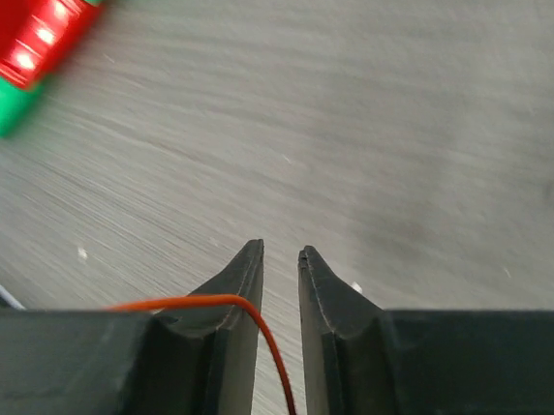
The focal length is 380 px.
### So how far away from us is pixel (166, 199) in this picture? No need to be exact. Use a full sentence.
The depth of pixel (166, 199) is 31 cm.

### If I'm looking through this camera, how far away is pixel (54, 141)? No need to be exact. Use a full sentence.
From the viewpoint of this photo, pixel (54, 141) is 40 cm away.

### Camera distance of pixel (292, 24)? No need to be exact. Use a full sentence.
Relative to the camera, pixel (292, 24) sits at a depth of 26 cm.

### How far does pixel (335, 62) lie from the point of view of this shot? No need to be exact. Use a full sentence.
Relative to the camera, pixel (335, 62) sits at a depth of 24 cm.

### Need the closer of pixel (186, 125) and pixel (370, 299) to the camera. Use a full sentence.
Comparing pixel (186, 125) with pixel (370, 299), the nearer to the camera is pixel (370, 299).

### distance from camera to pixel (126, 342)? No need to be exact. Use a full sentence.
In camera coordinates, pixel (126, 342) has a depth of 3 cm.

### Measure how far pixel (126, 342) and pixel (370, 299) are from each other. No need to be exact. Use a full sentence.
The straight-line distance between pixel (126, 342) and pixel (370, 299) is 21 cm.

